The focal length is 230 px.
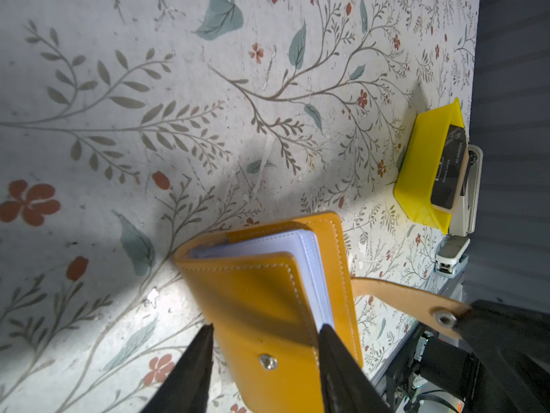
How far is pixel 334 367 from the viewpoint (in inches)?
2.91

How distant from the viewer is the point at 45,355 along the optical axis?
0.294 feet

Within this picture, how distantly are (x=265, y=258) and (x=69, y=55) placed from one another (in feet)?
0.346

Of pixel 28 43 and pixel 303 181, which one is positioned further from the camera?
pixel 303 181

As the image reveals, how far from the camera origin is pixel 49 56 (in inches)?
3.24

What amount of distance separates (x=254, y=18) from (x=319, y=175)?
11.0 centimetres

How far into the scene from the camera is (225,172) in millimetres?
136

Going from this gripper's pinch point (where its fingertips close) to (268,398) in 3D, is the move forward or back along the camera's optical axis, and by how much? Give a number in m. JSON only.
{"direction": "forward", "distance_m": 0.031}

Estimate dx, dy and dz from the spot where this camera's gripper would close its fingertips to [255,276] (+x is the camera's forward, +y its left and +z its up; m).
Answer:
(-0.003, 0.002, 0.025)

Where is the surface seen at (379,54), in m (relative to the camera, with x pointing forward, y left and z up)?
(0.235, -0.103, 0.140)

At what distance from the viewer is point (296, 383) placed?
0.110 metres

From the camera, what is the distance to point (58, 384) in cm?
9.3

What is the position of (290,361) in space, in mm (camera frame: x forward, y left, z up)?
(105, -7, -66)

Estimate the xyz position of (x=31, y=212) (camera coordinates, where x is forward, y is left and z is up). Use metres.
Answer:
(0.083, 0.092, -0.002)

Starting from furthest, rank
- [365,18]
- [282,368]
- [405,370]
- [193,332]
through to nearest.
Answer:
[405,370], [365,18], [193,332], [282,368]

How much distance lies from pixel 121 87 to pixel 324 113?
0.466 feet

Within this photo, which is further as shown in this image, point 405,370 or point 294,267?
point 405,370

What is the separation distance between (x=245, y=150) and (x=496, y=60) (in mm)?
607

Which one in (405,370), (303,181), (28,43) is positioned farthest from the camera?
(405,370)

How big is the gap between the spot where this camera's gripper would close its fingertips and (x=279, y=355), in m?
0.019

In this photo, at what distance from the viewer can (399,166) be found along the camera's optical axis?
0.956ft

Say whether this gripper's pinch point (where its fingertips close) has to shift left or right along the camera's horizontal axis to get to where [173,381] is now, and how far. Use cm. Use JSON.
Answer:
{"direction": "left", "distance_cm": 2.3}

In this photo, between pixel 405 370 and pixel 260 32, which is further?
pixel 405 370

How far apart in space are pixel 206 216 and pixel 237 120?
5.6 cm

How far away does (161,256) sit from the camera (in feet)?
0.380

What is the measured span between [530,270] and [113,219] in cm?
73.6

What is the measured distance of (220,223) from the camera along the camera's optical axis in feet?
0.449
